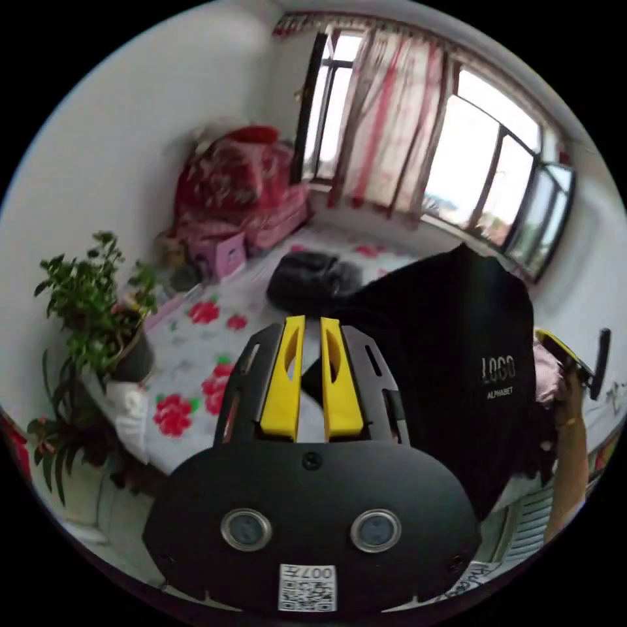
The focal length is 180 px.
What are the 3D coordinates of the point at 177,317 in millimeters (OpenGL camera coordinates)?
(-639, 10, -705)

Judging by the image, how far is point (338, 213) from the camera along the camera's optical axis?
1.712 metres

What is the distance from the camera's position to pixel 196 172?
2.498ft

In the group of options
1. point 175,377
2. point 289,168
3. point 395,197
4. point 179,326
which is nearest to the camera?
point 175,377

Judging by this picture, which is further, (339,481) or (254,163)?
(254,163)

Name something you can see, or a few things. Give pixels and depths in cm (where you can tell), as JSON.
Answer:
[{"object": "flowered bed", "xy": [196, 365], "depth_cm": 56.3}, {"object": "black sweater", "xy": [456, 365]}]

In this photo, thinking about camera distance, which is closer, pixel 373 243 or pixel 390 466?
pixel 390 466

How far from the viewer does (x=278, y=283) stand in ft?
2.532

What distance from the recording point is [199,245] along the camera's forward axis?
0.798m

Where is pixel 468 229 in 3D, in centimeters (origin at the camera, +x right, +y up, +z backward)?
(168.9, 98.6, -144.6)

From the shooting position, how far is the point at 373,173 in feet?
4.505

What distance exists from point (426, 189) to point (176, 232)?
2181 millimetres

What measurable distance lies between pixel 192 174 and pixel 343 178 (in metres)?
1.326

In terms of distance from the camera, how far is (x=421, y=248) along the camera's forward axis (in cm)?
169.3

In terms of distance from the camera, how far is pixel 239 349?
0.646 m

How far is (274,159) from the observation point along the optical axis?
3.011 feet

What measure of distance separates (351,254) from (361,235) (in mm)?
554

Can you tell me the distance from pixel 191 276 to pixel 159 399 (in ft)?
2.281
